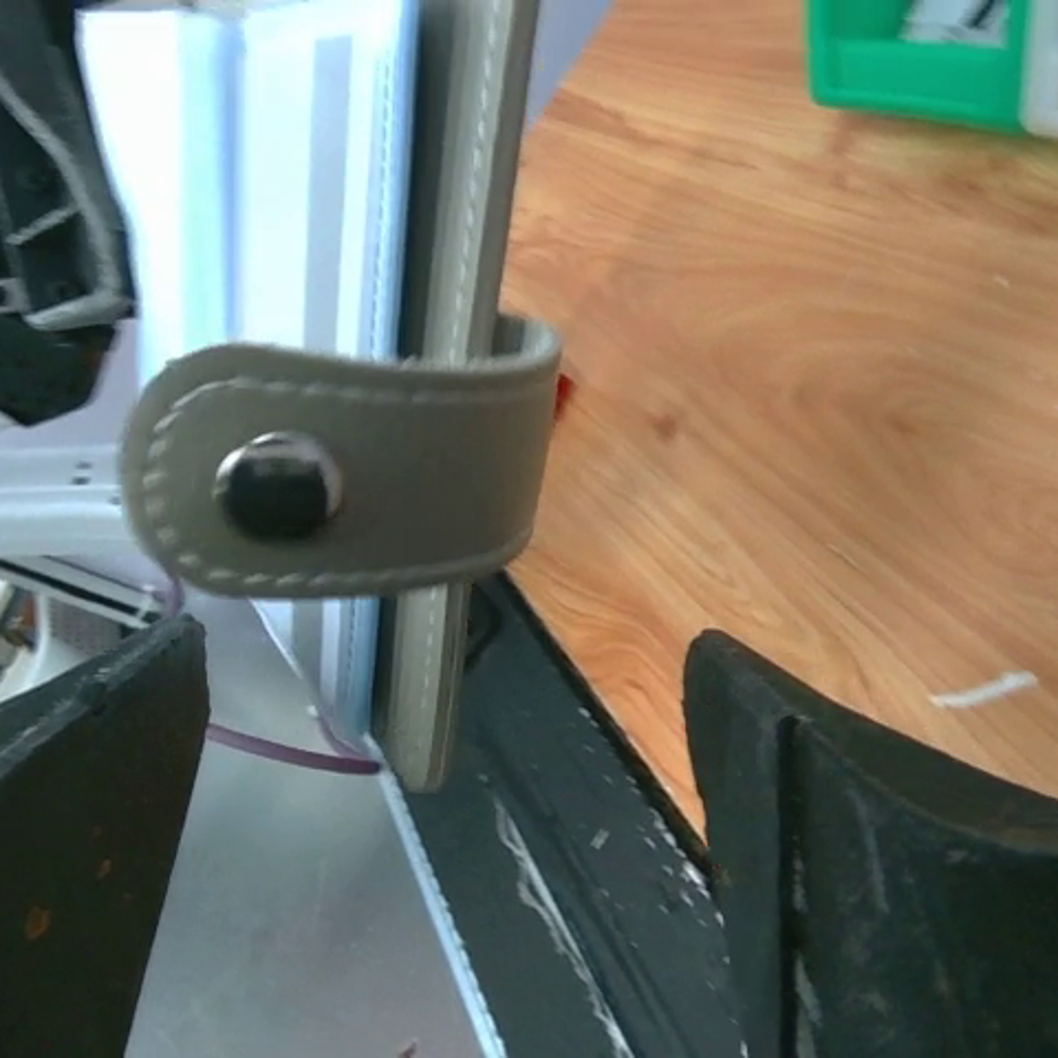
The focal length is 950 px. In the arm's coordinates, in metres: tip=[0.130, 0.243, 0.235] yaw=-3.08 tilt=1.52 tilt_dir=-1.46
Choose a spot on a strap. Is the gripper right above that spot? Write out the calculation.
Strap: pixel (331, 474)
Where the gripper would land: (1029, 891)
Error right in the picture: about 0.030 m (measured parallel to the ground, though from here the point appears left of the landing spot)
Error up in the picture: about -0.008 m (measured parallel to the ground, though from here the point appears above the landing spot)
Picture right, in the arm's axes = (cos(yaw), sin(yaw)) = (cos(-3.08), sin(-3.08)) = (-0.998, -0.062)
Picture up, in the arm's axes = (-sin(yaw), cos(yaw)) = (0.062, -0.998)
Move = error right * picture right + error up * picture up = 0.030 * (-0.998, -0.062) + (-0.008) * (0.062, -0.998) = (-0.030, 0.006) m
Goal = tip + move = (0.130, 0.243) + (-0.030, 0.006) = (0.100, 0.249) m
Length of the move = sqrt((-0.030)^2 + 0.006^2) = 0.031 m
Lined up (within 0.02 m)? 0.031 >= 0.02, so no
